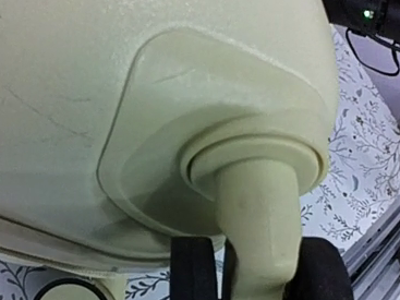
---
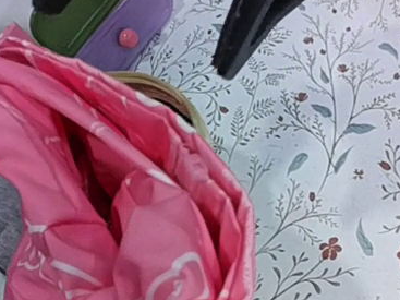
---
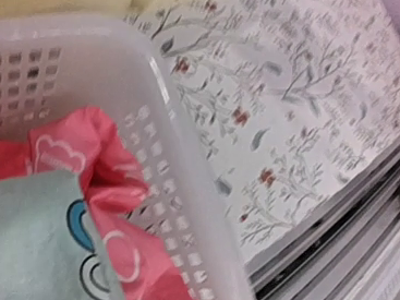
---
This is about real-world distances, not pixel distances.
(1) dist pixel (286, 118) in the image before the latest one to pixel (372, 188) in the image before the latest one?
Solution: 106 millimeters
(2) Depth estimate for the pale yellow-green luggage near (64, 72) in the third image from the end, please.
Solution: 81 millimeters
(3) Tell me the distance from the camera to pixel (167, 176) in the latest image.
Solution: 191 millimeters
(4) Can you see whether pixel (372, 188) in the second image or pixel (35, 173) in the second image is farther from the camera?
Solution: pixel (372, 188) in the second image
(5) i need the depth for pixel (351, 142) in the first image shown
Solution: 541 millimeters
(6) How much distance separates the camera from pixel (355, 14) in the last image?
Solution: 542 millimeters
